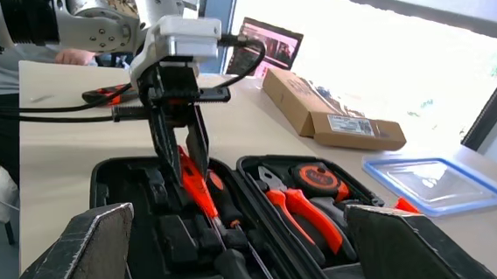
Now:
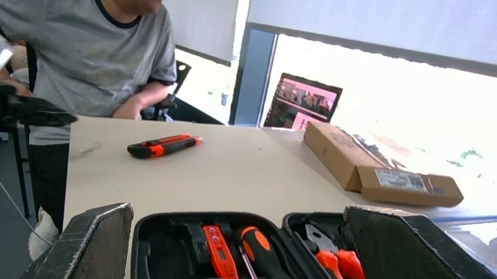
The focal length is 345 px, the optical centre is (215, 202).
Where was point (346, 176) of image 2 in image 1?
[300, 122]
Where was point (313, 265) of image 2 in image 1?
[263, 203]
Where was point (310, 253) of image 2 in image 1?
[261, 192]
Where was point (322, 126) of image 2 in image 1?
[281, 73]
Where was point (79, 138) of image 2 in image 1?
[29, 86]
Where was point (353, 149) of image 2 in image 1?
[309, 96]
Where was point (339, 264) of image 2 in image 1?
[287, 201]
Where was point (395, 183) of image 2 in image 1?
[346, 128]
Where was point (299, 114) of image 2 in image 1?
[260, 61]
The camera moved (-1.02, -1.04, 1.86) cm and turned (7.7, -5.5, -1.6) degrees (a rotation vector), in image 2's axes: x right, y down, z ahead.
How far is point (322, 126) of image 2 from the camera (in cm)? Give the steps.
Same point in image 1: (281, 73)
Lens distortion: small
Corrected for the turn = (281, 73) rotated by (-7.7, 5.5, 1.6) degrees = (316, 124)
Disparity in x = 316 - 322 = -6 px, too small to triangulate
Depth by eye ~ 70.2 cm
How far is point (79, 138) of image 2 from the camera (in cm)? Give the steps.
Same point in image 1: (29, 86)
Lens distortion: small
Corrected for the turn = (29, 86) rotated by (-7.7, 5.5, 1.6) degrees = (78, 135)
Disparity in y = 135 - 138 = -3 px, too small to triangulate
Depth by eye ~ 56.5 cm
